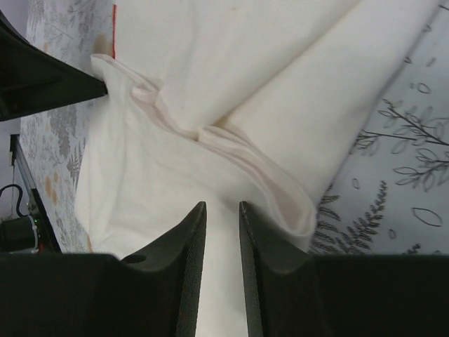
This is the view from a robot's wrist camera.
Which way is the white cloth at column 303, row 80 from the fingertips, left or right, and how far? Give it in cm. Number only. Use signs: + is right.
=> 4.0
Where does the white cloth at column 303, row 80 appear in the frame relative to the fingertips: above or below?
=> above
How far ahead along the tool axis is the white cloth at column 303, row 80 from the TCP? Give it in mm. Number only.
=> 40
